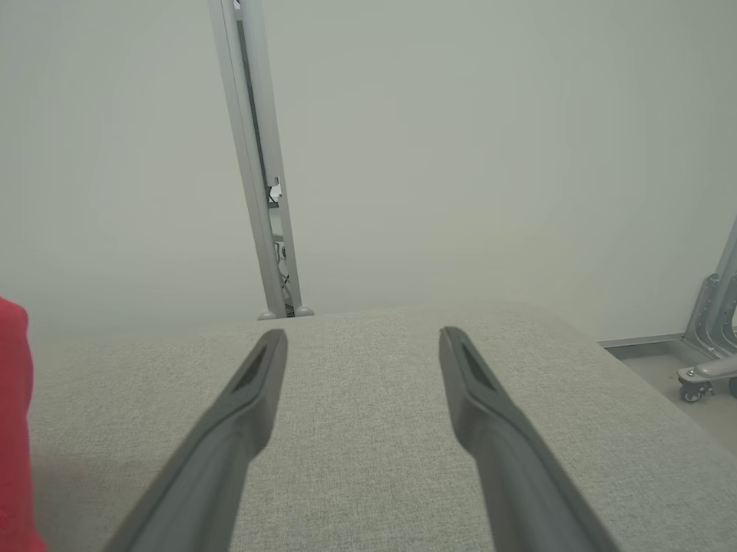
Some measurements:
pixel (371, 376) depth from viewpoint: 34.6 cm
depth to pixel (285, 165): 68.5 cm
pixel (580, 399) vs pixel (175, 118) closest: pixel (580, 399)
